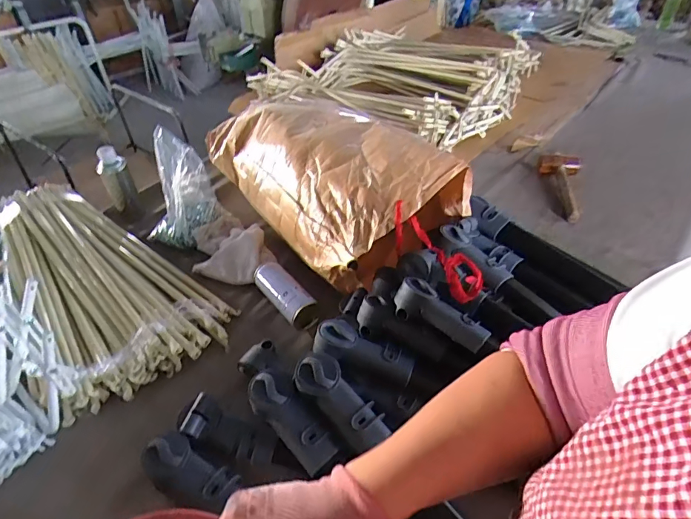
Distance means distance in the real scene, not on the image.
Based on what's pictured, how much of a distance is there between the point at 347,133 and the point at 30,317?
0.717 metres

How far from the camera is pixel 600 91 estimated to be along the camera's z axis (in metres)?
1.828

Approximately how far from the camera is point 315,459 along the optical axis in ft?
1.987

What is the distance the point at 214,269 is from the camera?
38.46 inches

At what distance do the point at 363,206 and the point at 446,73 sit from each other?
1.076 m

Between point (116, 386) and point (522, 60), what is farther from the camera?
point (522, 60)

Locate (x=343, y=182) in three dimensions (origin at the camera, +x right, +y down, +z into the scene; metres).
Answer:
(-0.004, -0.154, 0.873)

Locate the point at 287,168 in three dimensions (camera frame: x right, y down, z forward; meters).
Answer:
(-0.135, -0.211, 1.018)

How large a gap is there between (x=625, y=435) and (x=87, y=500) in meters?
0.720

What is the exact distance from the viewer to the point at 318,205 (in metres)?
0.887

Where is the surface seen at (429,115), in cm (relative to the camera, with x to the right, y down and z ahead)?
(25.1, -43.1, 130.9)

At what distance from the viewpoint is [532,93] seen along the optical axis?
1.755 m

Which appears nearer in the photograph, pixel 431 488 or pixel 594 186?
pixel 431 488

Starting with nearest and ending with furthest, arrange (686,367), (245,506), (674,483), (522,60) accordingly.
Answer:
1. (674,483)
2. (686,367)
3. (245,506)
4. (522,60)

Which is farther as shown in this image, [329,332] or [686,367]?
[329,332]

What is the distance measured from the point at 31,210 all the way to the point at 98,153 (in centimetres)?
21.2

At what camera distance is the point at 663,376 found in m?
0.222

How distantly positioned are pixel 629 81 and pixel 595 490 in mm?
2196

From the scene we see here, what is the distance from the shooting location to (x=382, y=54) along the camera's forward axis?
188.7cm

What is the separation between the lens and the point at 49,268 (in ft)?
3.018

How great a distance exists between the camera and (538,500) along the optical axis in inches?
10.11

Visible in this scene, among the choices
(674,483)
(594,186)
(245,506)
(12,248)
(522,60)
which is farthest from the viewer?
(522,60)

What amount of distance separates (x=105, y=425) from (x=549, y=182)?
119.1 centimetres
